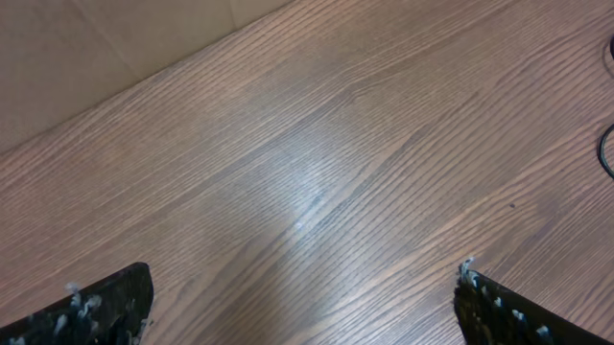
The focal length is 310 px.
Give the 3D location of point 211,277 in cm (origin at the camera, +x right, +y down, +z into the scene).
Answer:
(-11.4, 12.3, 36.6)

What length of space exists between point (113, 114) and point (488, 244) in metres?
0.509

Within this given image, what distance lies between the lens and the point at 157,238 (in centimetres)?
37.2

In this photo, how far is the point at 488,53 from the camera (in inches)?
17.69

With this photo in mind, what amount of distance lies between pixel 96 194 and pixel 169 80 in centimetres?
17.0

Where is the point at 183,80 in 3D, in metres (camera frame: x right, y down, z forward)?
(-0.167, -0.125, 0.416)

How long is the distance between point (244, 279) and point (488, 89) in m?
0.417

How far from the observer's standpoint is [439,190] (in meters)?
0.403

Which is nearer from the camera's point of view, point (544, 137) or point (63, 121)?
point (63, 121)

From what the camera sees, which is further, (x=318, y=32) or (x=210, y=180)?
(x=318, y=32)

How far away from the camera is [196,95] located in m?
0.412

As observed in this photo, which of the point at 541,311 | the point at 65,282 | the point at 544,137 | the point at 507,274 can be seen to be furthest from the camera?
the point at 544,137

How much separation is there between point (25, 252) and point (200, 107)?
0.265 meters

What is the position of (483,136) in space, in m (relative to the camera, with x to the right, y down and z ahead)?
(0.238, -0.049, 0.422)

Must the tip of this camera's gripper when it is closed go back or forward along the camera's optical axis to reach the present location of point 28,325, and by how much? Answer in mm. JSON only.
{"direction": "back", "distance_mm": 37}

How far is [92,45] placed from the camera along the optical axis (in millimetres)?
329

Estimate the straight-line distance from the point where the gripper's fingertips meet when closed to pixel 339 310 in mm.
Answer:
302

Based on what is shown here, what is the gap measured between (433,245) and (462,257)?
1.56 inches

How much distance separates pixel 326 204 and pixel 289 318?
0.462ft

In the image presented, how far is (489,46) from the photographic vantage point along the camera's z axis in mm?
452

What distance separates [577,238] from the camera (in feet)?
1.311

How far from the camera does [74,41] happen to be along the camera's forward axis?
1.031 ft

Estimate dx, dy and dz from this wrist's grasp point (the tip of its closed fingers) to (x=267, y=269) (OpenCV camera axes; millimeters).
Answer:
(-48, 82, 276)

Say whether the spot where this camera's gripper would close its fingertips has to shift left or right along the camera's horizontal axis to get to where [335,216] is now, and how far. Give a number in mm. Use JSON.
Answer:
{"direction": "right", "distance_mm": 34}

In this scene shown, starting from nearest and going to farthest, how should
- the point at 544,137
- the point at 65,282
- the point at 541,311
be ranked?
the point at 541,311
the point at 65,282
the point at 544,137

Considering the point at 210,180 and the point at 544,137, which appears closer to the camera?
the point at 210,180

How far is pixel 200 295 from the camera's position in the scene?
14.24 inches
